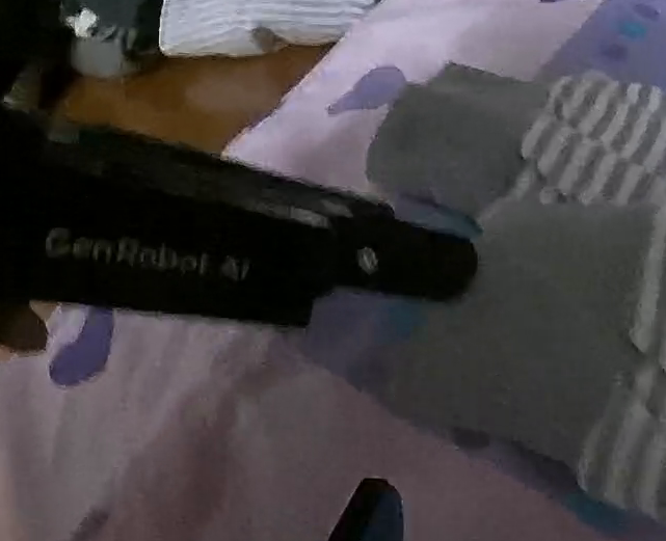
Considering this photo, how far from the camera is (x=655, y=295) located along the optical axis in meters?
0.14

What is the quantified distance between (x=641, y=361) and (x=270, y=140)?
216 mm

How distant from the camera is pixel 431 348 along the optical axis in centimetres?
18.4

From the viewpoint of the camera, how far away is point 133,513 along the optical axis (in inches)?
7.57

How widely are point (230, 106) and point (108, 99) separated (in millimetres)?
170

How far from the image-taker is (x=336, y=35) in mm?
369

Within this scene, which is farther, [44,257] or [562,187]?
[562,187]

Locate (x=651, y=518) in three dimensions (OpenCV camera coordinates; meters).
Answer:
(0.071, 0.058, 0.126)

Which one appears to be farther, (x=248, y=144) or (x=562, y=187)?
(x=248, y=144)

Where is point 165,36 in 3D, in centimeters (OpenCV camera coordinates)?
(-13.5, -17.2, 45.2)

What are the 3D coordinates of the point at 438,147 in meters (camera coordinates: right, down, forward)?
(0.037, -0.044, 0.226)

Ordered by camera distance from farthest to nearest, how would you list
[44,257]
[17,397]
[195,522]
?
[17,397] → [195,522] → [44,257]

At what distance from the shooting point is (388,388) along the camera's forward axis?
0.18 m

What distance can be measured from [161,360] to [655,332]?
0.562 ft

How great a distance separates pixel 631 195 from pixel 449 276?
7.3 centimetres

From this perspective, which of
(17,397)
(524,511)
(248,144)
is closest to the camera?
(524,511)

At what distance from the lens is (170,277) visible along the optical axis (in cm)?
9.6

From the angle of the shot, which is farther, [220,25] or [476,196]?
[220,25]

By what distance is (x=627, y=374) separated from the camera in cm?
14.3

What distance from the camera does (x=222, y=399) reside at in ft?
0.68

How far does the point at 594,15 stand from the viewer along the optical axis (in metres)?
0.27

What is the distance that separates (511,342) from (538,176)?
6.6 centimetres
